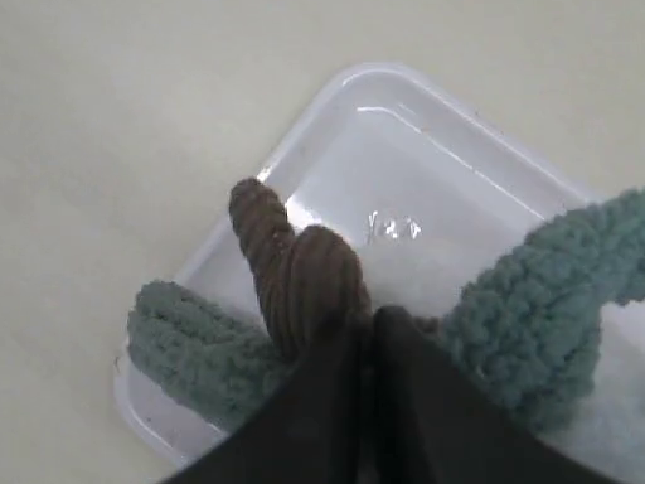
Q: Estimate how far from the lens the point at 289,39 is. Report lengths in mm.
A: I'd say 282mm.
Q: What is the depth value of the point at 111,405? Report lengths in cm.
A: Approximately 27.4cm.
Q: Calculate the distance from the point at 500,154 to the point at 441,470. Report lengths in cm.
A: That's roughly 22.7cm.
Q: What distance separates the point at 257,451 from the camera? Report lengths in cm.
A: 7.1cm from the camera.
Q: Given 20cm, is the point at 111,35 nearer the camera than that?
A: no
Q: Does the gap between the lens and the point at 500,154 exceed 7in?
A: yes
